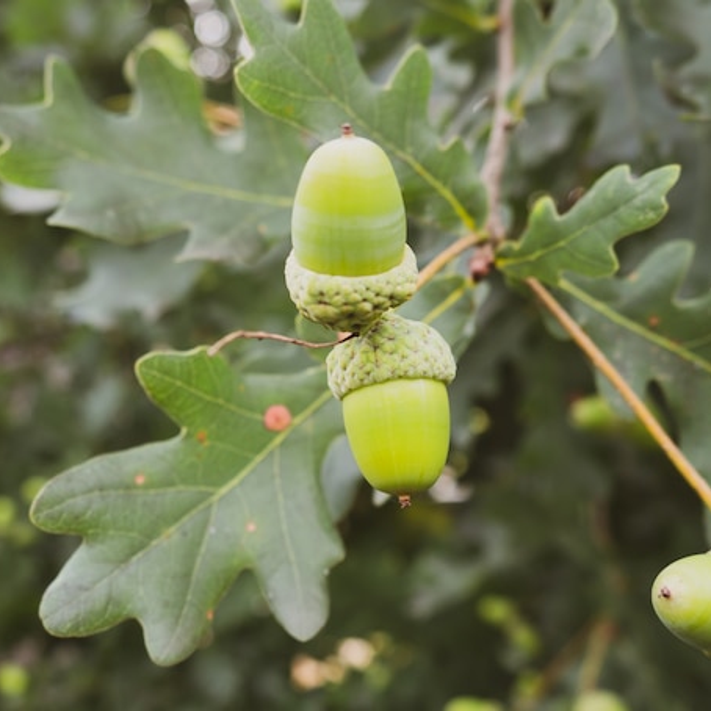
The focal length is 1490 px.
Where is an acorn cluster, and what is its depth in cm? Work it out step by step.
Location: (364, 306)
Edges: (329, 143), (407, 503)
Size in the image = sqrt((407 - 329)^2 + (503 - 143)^2) = 368 px
True size ≈ 5.4 cm
Depth = focal length * true size / size in the image = 1490 * 5.4 / 368 = 21.9 cm
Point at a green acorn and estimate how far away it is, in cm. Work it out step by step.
Location: (350, 237)
Edges: (348, 124), (350, 331)
Size in the image = sqrt((350 - 348)^2 + (331 - 124)^2) = 207 px
True size ≈ 3.0 cm
Depth = focal length * true size / size in the image = 1490 * 3.0 / 207 = 21.6 cm
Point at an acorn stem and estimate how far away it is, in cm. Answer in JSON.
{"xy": [642, 417], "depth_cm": 25.9}
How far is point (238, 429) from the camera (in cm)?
27.4
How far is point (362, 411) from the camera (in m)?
0.223
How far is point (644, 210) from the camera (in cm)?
25.4
